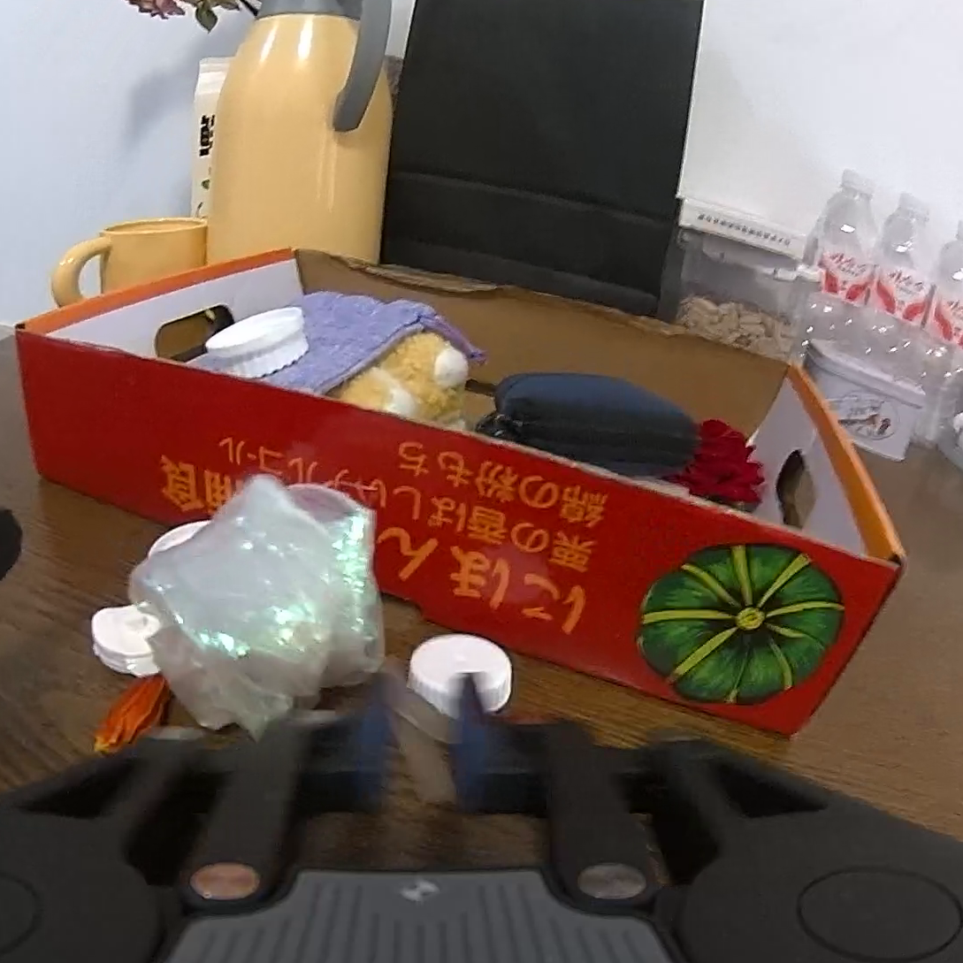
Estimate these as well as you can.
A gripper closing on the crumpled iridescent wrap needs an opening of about 5.6 cm.
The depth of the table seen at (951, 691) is 20.4 cm.
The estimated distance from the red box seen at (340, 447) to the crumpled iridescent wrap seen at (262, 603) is 6.6 cm.
